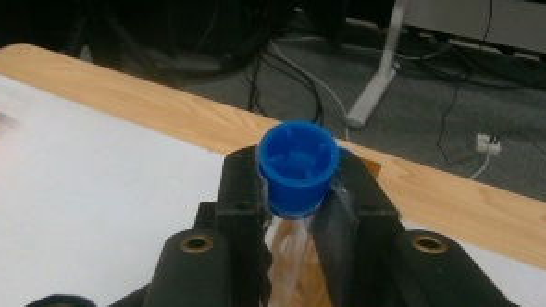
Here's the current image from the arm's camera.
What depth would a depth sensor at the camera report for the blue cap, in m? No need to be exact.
I'd say 0.09 metres.
